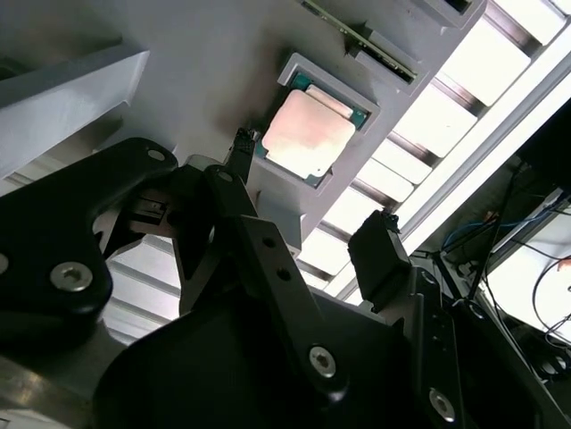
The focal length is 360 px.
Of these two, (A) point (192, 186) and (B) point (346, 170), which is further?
(B) point (346, 170)

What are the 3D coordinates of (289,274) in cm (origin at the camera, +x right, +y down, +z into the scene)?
(0.1, 1.4, 8.0)

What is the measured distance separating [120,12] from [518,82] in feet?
0.733

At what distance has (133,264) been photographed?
28.1 centimetres

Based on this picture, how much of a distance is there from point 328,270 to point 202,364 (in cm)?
22.7

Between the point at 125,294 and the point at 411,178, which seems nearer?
the point at 411,178

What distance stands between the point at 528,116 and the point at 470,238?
1068 millimetres

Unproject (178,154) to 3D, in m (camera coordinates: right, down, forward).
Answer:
(-0.066, -0.037, 0.222)

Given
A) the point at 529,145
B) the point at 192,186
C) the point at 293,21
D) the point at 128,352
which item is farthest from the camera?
the point at 529,145

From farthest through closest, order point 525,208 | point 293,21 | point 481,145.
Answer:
point 525,208 → point 481,145 → point 293,21

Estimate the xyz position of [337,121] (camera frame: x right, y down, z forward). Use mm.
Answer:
(30, -50, 195)

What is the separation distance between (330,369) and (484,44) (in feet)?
0.669

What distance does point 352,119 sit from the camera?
197 mm

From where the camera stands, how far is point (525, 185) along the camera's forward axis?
1.169 meters

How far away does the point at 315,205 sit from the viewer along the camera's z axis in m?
0.240

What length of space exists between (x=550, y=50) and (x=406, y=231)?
13.6 centimetres

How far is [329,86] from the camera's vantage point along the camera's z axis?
18.8cm

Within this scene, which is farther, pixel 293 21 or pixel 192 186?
pixel 293 21

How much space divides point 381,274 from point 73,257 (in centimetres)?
9.7

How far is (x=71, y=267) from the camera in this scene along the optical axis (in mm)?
62

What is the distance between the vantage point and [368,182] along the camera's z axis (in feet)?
0.783

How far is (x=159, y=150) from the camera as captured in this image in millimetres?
106

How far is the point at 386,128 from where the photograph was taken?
0.211 meters
